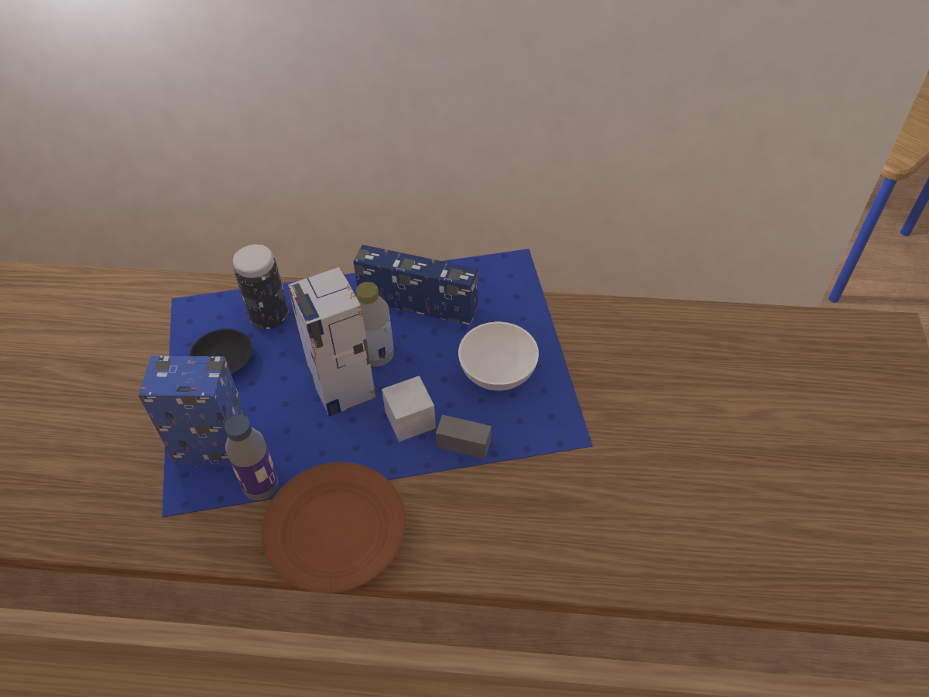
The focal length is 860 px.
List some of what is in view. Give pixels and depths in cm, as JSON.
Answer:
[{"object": "jar", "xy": [261, 286], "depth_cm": 123.6}, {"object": "box", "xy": [334, 340], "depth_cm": 109.9}]

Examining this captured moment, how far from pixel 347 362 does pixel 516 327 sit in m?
0.260

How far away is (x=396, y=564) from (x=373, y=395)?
0.256 meters

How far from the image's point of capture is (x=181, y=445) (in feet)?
3.684

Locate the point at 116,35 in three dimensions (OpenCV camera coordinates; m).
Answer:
(-0.584, -0.525, 1.441)

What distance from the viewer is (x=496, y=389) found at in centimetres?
120.1

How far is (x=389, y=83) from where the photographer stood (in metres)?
1.467

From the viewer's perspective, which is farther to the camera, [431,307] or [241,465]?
[431,307]

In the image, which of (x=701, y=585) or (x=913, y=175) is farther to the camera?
(x=913, y=175)

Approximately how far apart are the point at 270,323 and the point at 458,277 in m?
0.295

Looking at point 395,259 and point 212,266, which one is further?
point 212,266

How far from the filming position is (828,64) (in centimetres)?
136.7

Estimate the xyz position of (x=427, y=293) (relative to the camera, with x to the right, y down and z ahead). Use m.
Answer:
(-0.055, -0.082, 1.286)

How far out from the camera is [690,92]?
4.686ft

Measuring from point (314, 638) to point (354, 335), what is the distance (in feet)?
1.658

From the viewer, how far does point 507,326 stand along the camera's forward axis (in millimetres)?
1259

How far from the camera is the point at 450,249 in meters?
1.765

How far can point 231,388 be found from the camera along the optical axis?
1.104 meters
